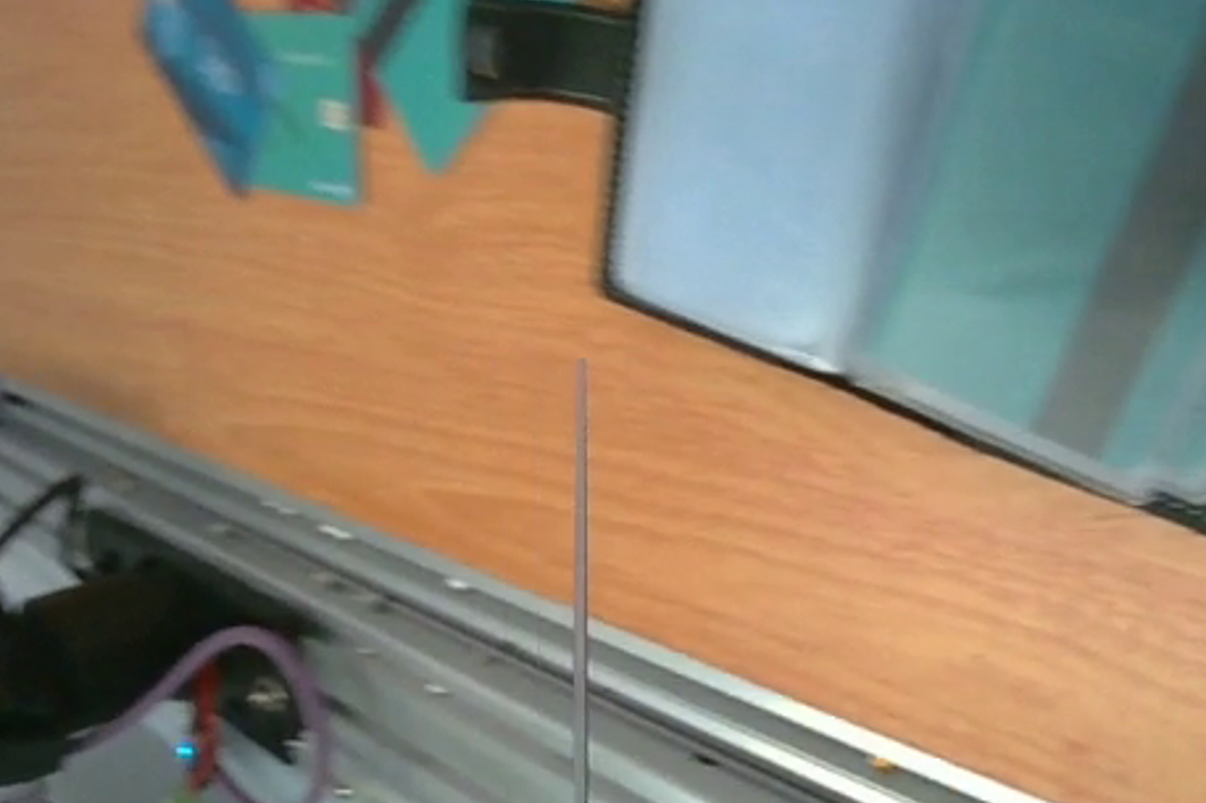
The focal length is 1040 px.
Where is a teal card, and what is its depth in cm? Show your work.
Position in the image: (309, 140)
Edge pixels: (305, 14), (305, 196)
Size in pixels = 196 − 14 = 182 px
Real size ≈ 5.3 cm
Distance = focal length × real size ÷ size in pixels = 1040 × 5.3 ÷ 182 = 30.3 cm
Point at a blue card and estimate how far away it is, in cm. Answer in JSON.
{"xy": [217, 67], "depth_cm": 35.0}
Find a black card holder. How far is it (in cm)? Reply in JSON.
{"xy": [533, 48], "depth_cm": 22.6}
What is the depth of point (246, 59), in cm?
33.7
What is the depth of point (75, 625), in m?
0.429
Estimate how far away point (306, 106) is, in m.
0.320
